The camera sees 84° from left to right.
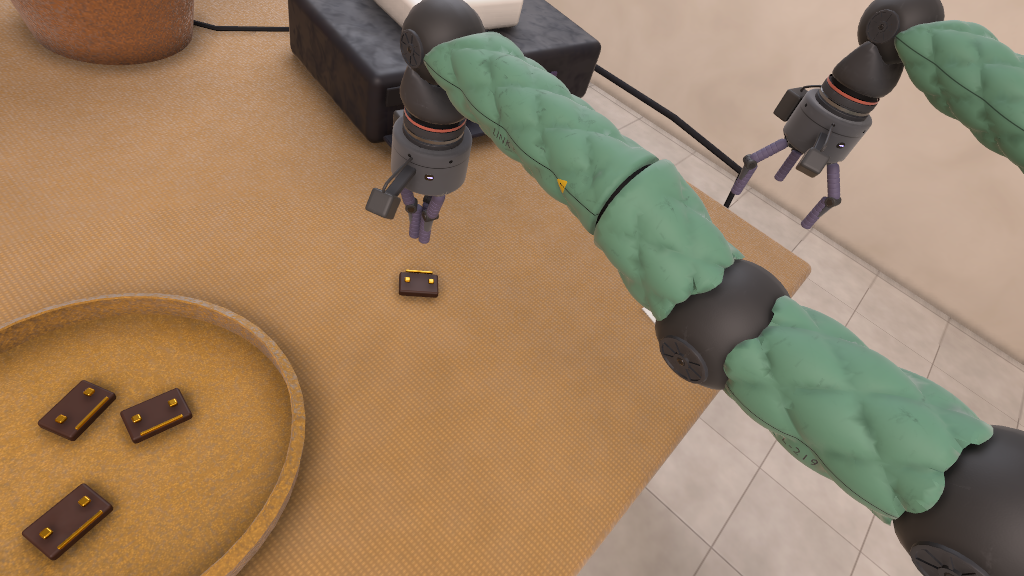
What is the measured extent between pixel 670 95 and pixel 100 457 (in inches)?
105.78

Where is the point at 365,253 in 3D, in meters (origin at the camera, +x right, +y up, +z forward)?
(-0.206, 0.049, 0.801)

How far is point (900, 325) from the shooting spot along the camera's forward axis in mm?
2241

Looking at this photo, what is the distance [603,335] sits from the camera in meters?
0.804

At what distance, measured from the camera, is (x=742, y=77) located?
8.086 ft

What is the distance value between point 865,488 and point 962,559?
2.10 inches

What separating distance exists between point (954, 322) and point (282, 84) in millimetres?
2638

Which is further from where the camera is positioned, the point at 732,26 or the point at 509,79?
the point at 732,26

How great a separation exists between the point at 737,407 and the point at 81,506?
5.526ft

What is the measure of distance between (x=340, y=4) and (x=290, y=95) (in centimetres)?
17.9

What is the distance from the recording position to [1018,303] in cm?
217.5

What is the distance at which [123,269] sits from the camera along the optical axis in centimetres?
69.3

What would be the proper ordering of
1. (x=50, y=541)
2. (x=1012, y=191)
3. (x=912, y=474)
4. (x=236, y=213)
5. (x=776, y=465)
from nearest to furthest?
(x=912, y=474) < (x=50, y=541) < (x=236, y=213) < (x=776, y=465) < (x=1012, y=191)

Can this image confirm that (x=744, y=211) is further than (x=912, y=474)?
Yes

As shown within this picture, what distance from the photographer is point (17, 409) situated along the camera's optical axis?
555mm

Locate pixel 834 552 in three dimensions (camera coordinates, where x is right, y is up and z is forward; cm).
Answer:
(86.7, -71.1, 153.0)

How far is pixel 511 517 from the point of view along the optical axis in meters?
0.605

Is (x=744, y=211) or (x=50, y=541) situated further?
(x=744, y=211)

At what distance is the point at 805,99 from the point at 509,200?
0.453 m

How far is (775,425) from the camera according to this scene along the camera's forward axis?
1.239 feet

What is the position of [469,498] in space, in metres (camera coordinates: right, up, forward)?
(-0.045, -0.225, 0.608)

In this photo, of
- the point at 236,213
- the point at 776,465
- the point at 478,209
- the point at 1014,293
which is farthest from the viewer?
the point at 1014,293

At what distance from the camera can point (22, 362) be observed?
1.922 ft
